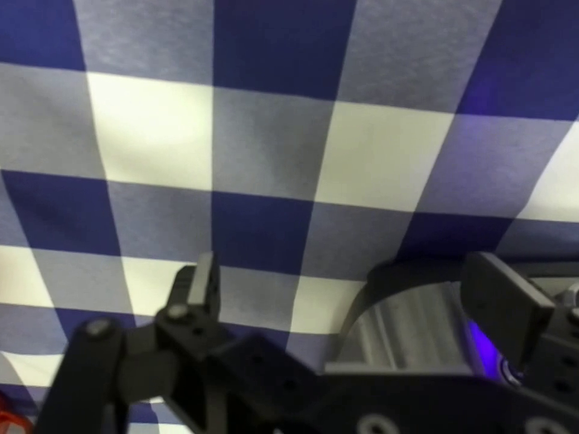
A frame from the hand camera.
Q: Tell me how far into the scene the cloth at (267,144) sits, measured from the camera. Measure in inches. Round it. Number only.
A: 6
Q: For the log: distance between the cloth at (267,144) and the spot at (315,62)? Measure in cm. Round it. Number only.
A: 3
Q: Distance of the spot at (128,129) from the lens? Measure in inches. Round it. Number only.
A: 6
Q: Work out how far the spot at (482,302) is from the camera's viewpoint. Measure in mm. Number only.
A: 153
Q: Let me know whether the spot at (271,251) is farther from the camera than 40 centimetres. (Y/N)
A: N
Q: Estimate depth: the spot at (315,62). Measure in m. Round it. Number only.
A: 0.14
